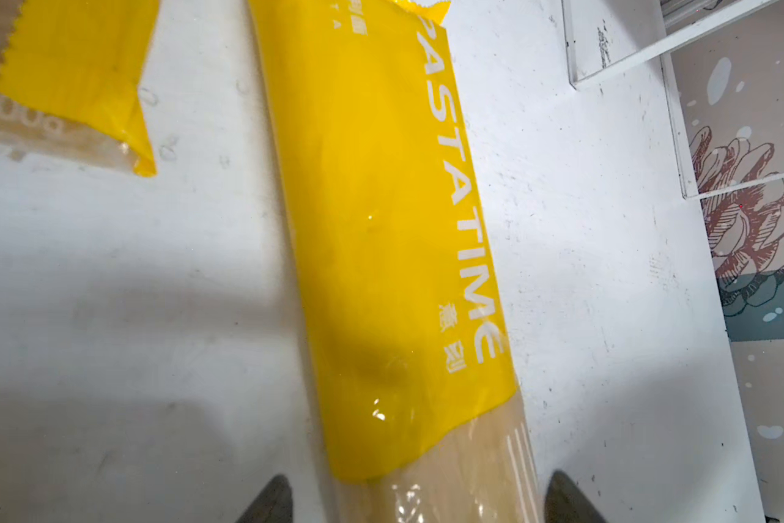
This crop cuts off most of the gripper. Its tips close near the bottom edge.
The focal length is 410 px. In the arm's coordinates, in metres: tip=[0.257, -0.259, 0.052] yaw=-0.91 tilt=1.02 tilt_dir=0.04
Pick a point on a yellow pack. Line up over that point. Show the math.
Yellow pack: at (405, 323)
Spot straight below the gripper: (346, 477)
Error right in the picture ≈ 0.013 m
Error up in the picture ≈ 0.039 m
Picture right, in the arm's axes = (cos(yaw), sin(yaw)) = (cos(-0.91), sin(-0.91)) = (0.614, -0.790)
Picture up, in the arm's axes = (-sin(yaw), cos(yaw)) = (0.790, 0.614)
Move = error right × picture right + error up × picture up = 0.013 × (0.614, -0.790) + 0.039 × (0.790, 0.614) = (0.039, 0.014) m
Target = tip + move = (0.257, -0.259) + (0.039, 0.014) = (0.296, -0.245) m
Length of the move = √(0.039² + 0.014²) = 0.041 m
Lined up already (within 0.02 m)? 0.041 ≥ 0.02, so no
